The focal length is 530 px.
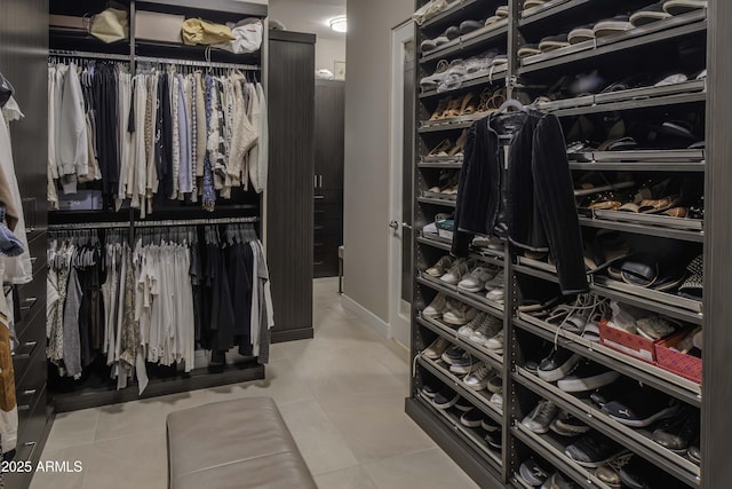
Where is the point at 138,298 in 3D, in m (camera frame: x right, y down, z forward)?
(-1.33, 0.31, 3.11)

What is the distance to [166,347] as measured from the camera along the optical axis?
10.5 feet

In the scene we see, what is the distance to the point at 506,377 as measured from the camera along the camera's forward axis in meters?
2.22

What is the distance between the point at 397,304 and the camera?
4.36 m

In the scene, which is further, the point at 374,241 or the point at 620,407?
the point at 374,241

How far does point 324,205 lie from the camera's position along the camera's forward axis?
671 cm

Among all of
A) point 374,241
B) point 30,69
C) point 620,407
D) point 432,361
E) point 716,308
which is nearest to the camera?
point 716,308

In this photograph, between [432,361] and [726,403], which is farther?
[432,361]

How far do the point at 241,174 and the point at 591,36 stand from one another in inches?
86.7

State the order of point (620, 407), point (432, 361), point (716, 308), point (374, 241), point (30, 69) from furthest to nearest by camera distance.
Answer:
point (374, 241) > point (432, 361) > point (30, 69) > point (620, 407) > point (716, 308)

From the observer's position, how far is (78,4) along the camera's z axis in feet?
10.8

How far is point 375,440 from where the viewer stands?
110 inches

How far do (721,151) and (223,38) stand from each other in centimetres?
279

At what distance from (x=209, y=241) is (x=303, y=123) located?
1.41m

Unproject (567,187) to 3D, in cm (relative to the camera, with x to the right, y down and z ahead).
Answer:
(70, -20, 185)

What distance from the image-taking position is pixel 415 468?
2.52 meters

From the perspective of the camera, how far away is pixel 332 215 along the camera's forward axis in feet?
22.2

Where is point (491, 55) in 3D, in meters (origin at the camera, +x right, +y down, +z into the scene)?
(0.59, -0.89, 2.50)

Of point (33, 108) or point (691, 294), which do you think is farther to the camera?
point (33, 108)

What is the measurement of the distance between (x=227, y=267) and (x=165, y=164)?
2.37ft

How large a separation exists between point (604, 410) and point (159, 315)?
2.46m

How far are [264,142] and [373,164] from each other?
4.87 ft

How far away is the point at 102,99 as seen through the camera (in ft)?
9.93
